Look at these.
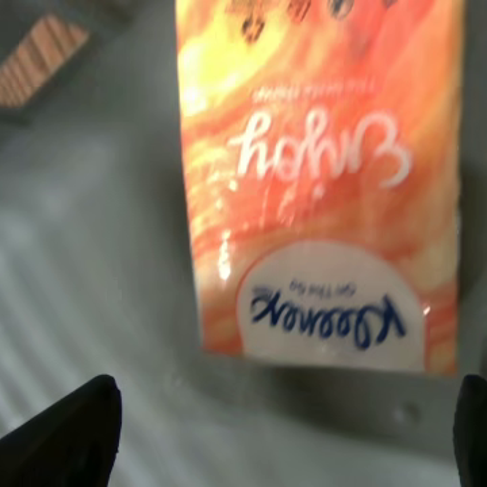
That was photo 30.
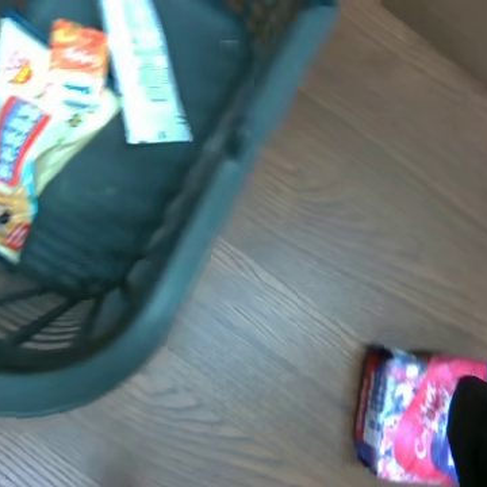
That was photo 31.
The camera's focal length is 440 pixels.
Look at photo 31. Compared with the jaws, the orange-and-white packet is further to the left in the image.
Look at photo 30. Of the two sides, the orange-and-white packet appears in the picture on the right.
